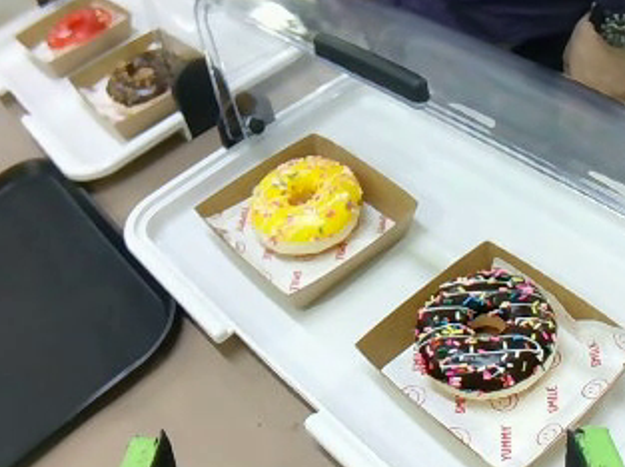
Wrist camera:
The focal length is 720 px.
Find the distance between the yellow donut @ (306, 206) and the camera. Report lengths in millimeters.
564 millimeters
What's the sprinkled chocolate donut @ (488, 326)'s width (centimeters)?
9.2 centimeters
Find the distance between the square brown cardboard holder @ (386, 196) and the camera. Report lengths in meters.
0.582 meters
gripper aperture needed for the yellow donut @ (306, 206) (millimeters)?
89 millimeters
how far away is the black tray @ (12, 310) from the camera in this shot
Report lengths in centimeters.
56.6 centimeters
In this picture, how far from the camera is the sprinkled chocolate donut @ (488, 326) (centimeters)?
46.1 centimeters
